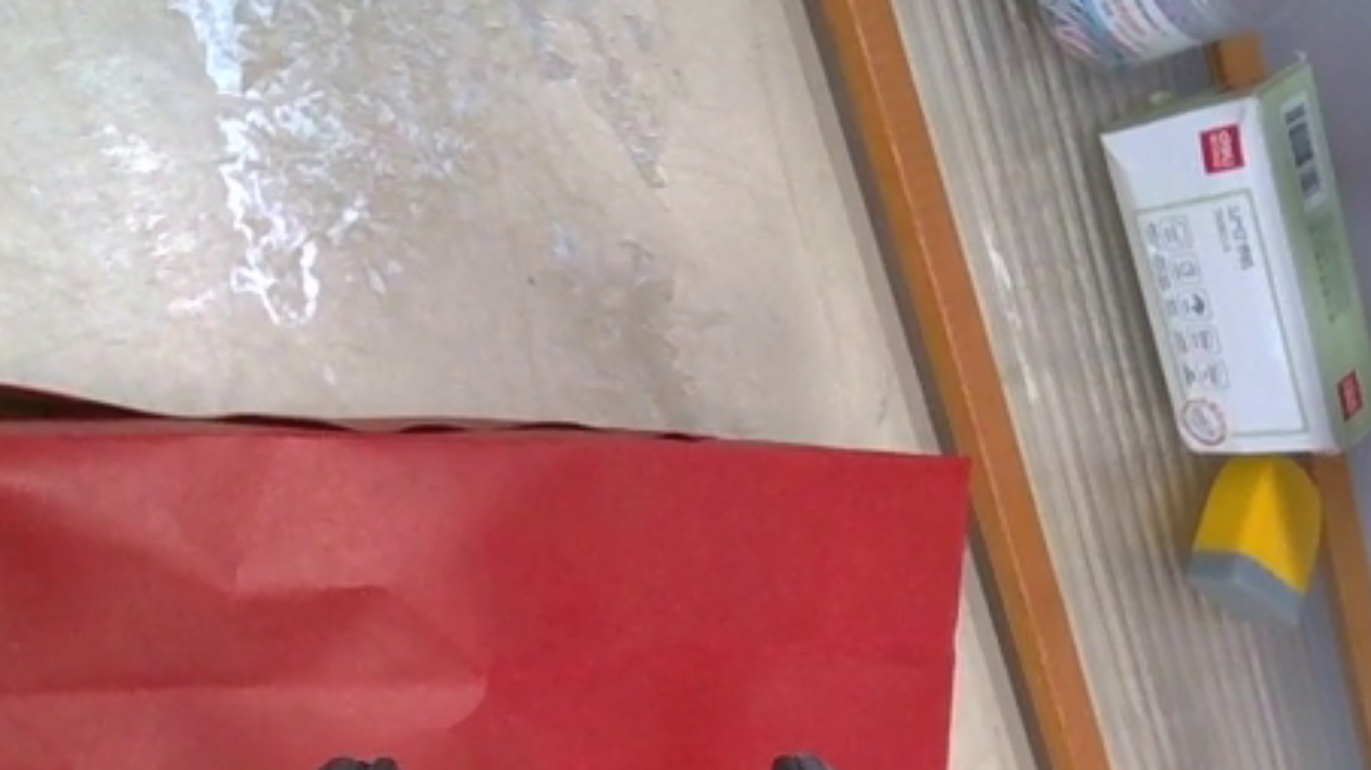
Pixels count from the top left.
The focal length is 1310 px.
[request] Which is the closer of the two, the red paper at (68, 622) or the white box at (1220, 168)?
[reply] The red paper is nearer the lens.
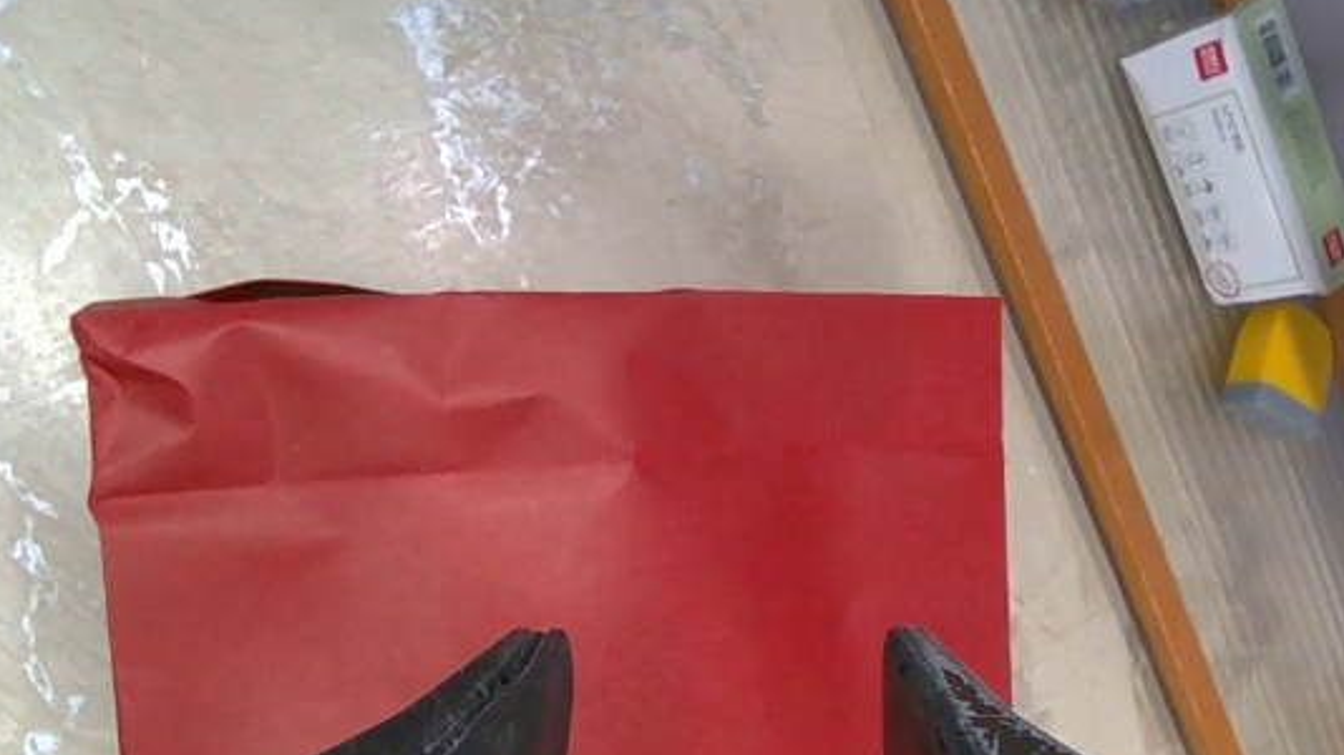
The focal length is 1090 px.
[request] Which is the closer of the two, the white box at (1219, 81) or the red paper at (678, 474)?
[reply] The red paper is nearer the lens.
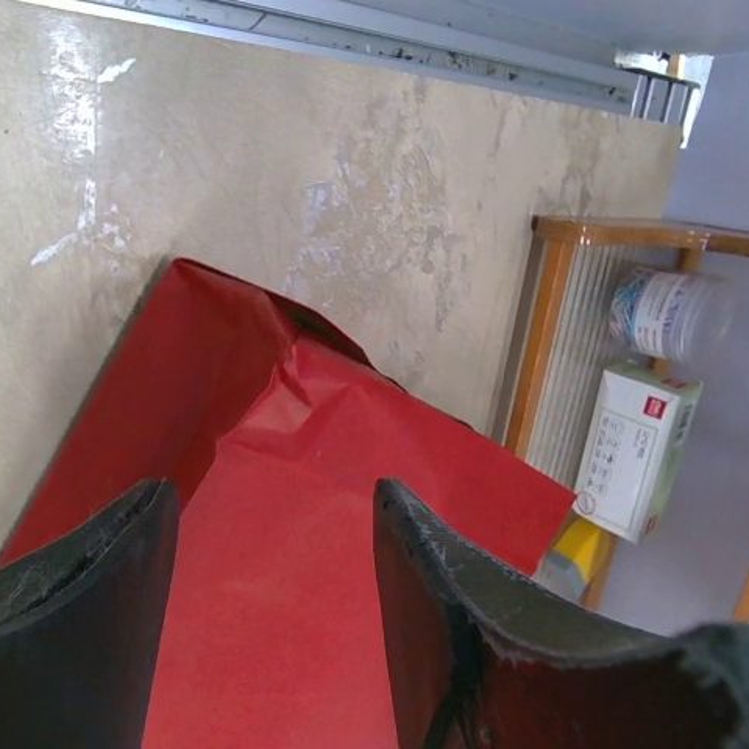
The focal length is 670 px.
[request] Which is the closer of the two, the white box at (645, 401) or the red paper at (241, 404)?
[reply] The red paper is nearer the lens.
